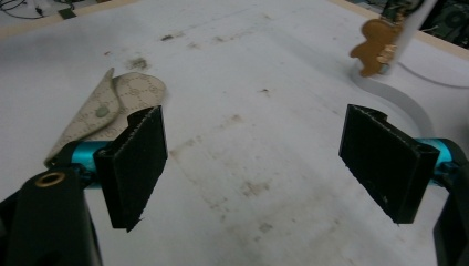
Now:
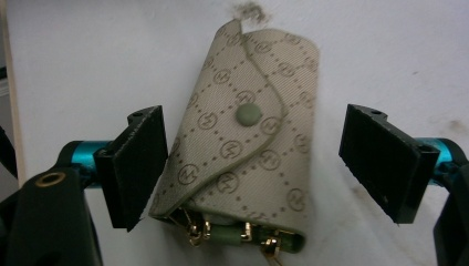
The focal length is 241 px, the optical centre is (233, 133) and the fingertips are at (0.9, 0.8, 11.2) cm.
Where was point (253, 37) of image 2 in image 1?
[123, 76]
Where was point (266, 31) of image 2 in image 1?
[132, 73]
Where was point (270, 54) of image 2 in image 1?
[127, 85]
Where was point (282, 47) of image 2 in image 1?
[135, 81]
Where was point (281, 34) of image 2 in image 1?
[138, 74]
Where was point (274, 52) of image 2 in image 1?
[130, 83]
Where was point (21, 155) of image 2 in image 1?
out of view
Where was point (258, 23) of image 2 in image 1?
[141, 70]
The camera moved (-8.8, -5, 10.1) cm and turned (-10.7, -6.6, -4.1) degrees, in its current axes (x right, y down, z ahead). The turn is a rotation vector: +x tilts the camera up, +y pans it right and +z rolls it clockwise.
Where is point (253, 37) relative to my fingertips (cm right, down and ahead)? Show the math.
In image 1: (123, 76)
Lens distortion: small
Corrected for the turn = (123, 76) rotated by (10.7, 6.6, 4.1) degrees = (155, 22)
Disparity in x = 155 - 253 = -98 px
Pixels from centre = 155 - 233 = -78 px
Depth = (focal length * move right - pixels from centre * move ahead) / disparity = (241 * (-8.8) - (-78) * 10.1) / (-98) = (-2120.8 - (-787.8)) / (-98) = -1333 / (-98) = 13.6 cm
Right of the camera = (x - centre x) * depth / focal length = (253 - 233) * 13.6 / 241 = 1.1 cm
Down from the camera = (y - centre y) * depth / focal length = (37 - 133) * 13.6 / 241 = -5.4 cm
From the fingertips = (right, down, depth) - fingertips = (1.1, -5.4, 13.6) - (0.9, 0.8, 11.2) = (0.2, -6.2, 2.4) cm
Between the fingers? no
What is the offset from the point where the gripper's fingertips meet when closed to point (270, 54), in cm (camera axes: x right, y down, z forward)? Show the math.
In image 1: (127, 85)
Lens distortion: small
Corrected for the turn = (127, 85) rotated by (10.7, 6.6, 4.1) degrees = (159, 32)
Disparity in x = 159 - 270 = -111 px
Pixels from centre = 159 - 233 = -74 px
Depth = (focal length * move right - pixels from centre * move ahead) / disparity = (241 * (-8.8) - (-74) * 10.1) / (-111) = (-2120.8 - (-747.4)) / (-111) = -1373.4 / (-111) = 12.4 cm
Right of the camera = (x - centre x) * depth / focal length = (270 - 233) * 12.4 / 241 = 1.9 cm
Down from the camera = (y - centre y) * depth / focal length = (54 - 133) * 12.4 / 241 = -4.1 cm
From the fingertips = (right, down, depth) - fingertips = (1.9, -4.1, 12.4) - (0.9, 0.8, 11.2) = (1.0, -4.9, 1.2) cm
Between the fingers? no
